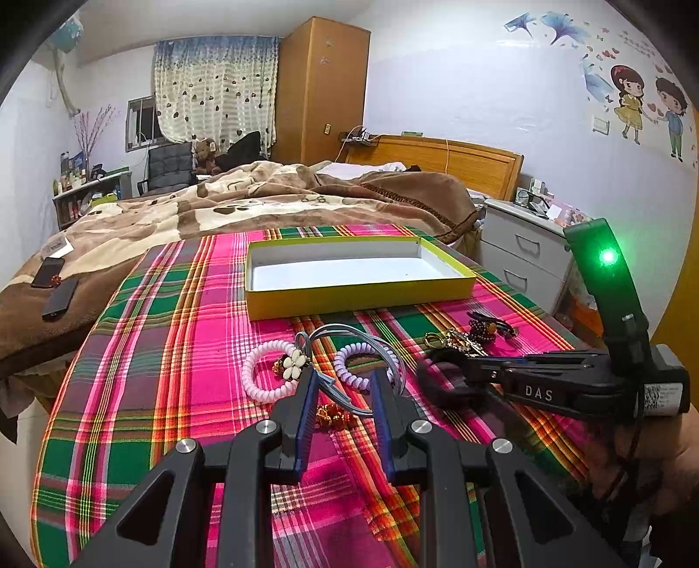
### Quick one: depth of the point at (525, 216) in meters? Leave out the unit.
0.764

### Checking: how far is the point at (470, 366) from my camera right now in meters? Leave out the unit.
0.199

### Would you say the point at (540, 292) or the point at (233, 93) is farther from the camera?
point at (233, 93)

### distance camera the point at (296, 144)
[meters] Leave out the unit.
1.916

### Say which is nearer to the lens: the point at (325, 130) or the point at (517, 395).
point at (517, 395)

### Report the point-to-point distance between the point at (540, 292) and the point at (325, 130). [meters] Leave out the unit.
1.959

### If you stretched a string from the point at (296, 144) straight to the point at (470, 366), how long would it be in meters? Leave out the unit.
2.266

